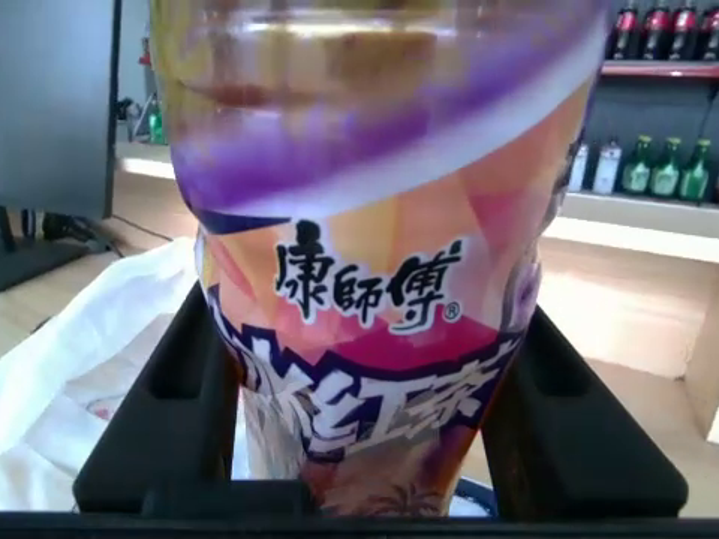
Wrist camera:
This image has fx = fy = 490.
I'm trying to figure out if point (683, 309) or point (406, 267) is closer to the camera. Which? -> Point (406, 267)
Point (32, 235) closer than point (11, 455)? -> No
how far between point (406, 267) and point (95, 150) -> Around 66.3 centimetres
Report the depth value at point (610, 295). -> Around 54.3 centimetres
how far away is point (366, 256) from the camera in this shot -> Around 6.5 centimetres
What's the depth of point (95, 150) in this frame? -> Around 60.9 centimetres
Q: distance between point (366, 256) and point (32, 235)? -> Around 92.7 centimetres
